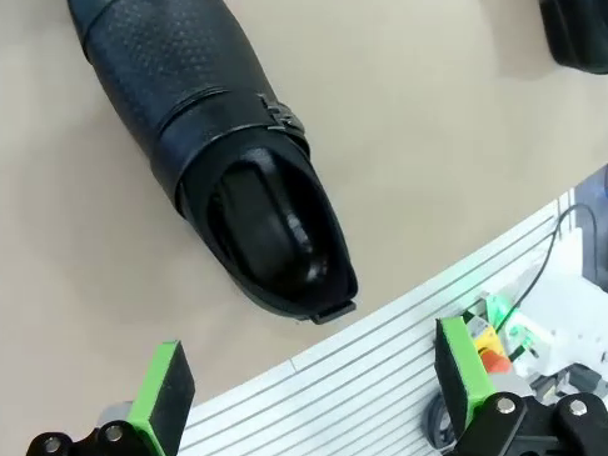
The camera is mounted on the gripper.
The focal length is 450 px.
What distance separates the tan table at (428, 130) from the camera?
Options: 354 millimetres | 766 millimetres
354 millimetres
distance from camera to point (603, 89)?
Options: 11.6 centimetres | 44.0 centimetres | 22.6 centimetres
44.0 centimetres
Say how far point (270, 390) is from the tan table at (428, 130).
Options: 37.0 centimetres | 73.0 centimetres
37.0 centimetres
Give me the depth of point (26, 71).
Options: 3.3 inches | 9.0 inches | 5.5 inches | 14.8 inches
9.0 inches
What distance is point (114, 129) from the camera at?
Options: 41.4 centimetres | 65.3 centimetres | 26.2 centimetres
26.2 centimetres
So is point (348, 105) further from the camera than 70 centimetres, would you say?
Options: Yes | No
No
